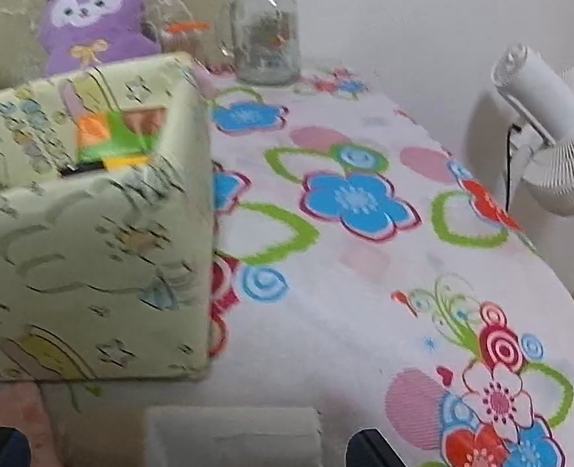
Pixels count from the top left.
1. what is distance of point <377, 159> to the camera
329 mm
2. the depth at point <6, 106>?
202 mm
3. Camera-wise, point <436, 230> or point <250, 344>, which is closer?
Point <250, 344>
